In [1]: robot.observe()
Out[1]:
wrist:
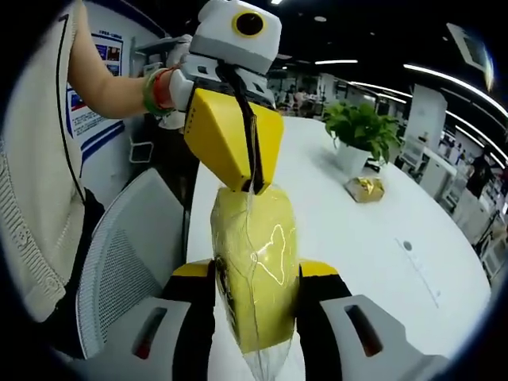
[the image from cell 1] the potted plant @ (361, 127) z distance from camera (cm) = 52
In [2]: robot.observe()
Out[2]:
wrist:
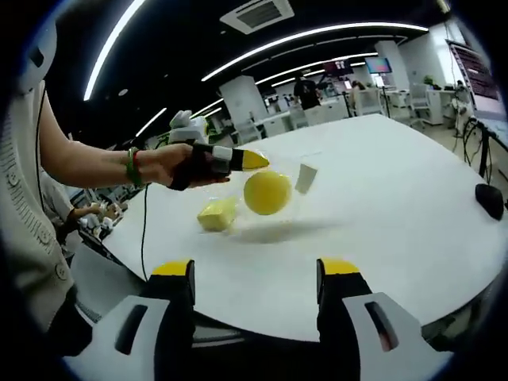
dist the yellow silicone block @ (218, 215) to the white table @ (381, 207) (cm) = 34
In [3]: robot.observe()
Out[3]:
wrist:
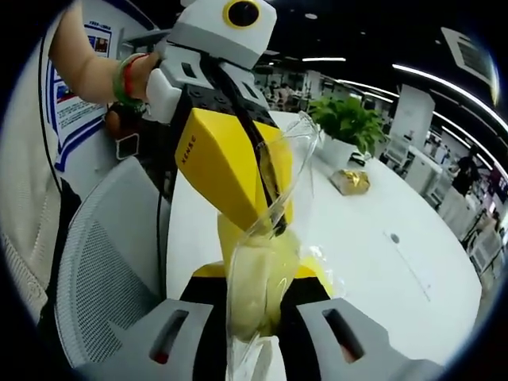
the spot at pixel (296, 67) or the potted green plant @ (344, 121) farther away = spot at pixel (296, 67)
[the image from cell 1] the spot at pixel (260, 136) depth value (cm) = 7
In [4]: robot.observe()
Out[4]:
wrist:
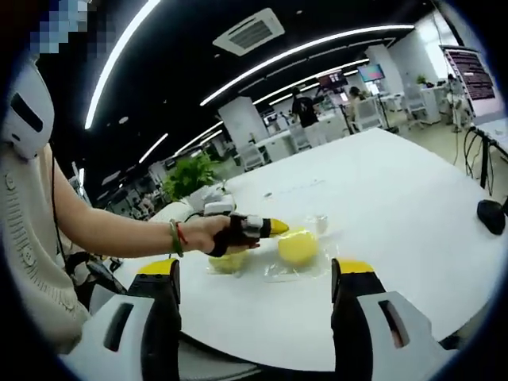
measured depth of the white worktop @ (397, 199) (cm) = 29
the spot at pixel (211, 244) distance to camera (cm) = 29
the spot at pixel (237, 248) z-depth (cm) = 33
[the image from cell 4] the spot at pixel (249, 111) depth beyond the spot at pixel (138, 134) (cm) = 164
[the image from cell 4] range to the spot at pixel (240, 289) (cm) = 31
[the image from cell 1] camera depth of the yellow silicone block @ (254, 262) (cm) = 6
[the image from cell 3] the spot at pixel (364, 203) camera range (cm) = 50
